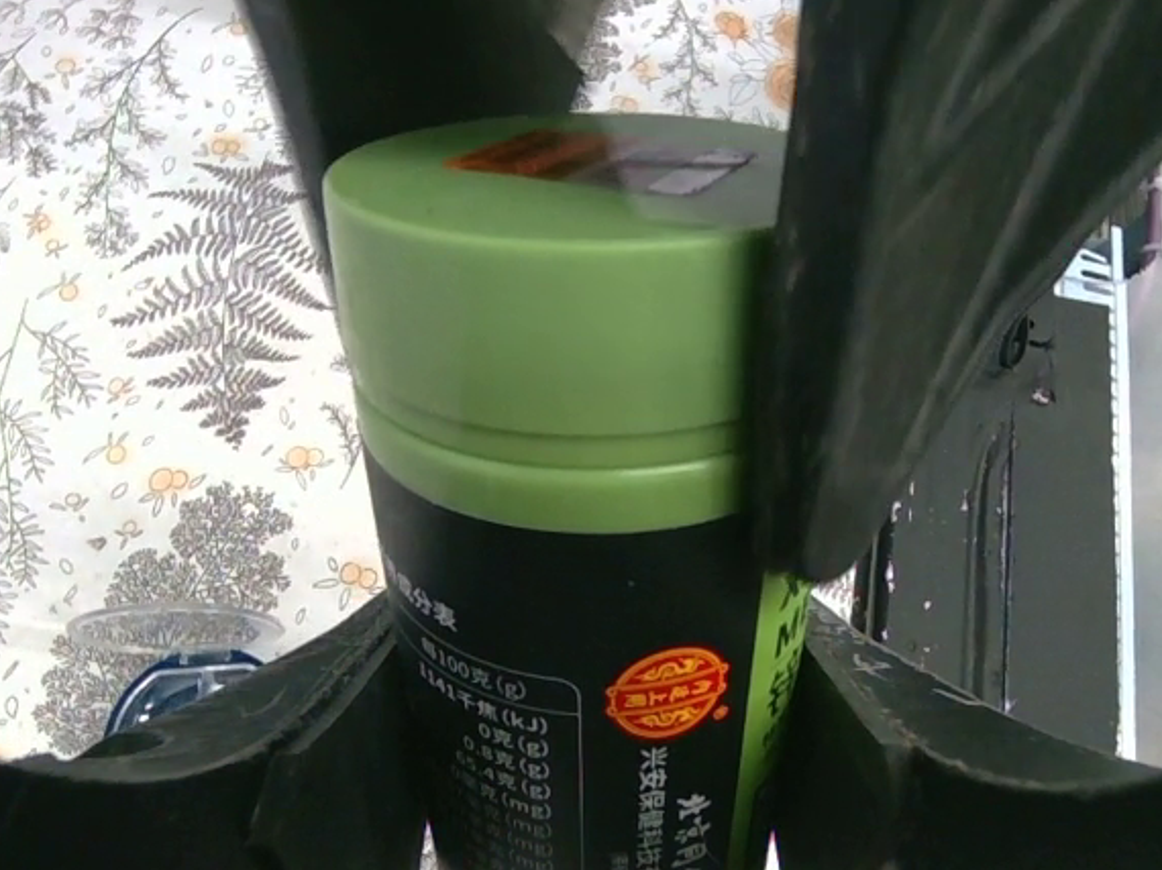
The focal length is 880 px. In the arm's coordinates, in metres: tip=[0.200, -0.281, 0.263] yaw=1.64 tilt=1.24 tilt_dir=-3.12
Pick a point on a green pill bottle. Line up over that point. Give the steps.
Green pill bottle: at (553, 241)
Spot straight below the gripper: (600, 586)
Gap right in the picture ≈ -0.014 m
Gap up in the picture ≈ 0.005 m
Picture right, in the arm's axes = (cos(yaw), sin(yaw)) = (cos(1.64), sin(1.64)) = (-0.069, 0.998)
Picture up, in the arm's axes = (-sin(yaw), cos(yaw)) = (-0.998, -0.069)
Move = gap right · picture right + gap up · picture up = -0.014 · (-0.069, 0.998) + 0.005 · (-0.998, -0.069) = (-0.004, -0.014) m
Target = tip + move = (0.200, -0.281) + (-0.004, -0.014) = (0.196, -0.295) m
Length of the move = √((-0.004)² + (-0.014)²) = 0.015 m
Already lined up (within 0.02 m)? 0.015 < 0.02, so yes
